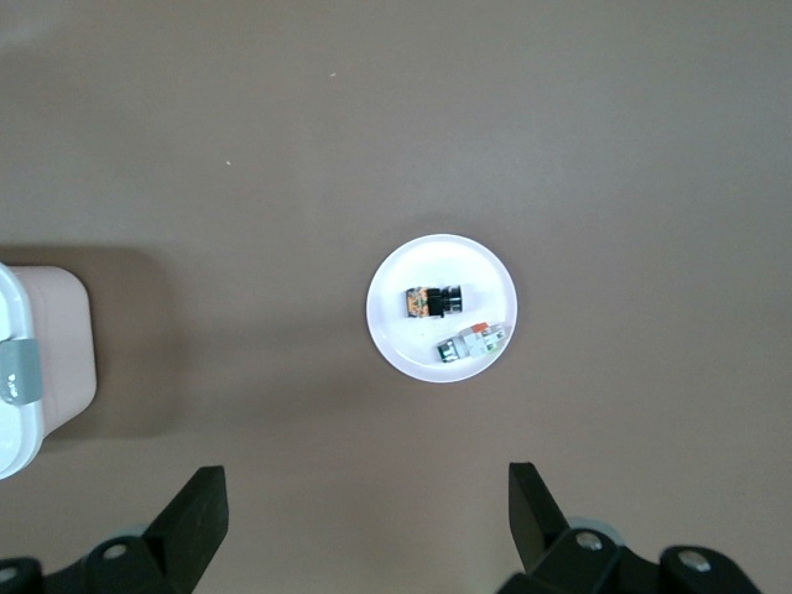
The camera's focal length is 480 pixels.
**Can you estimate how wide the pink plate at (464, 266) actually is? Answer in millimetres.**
around 186 mm

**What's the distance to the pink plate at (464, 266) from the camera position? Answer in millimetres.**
around 596 mm

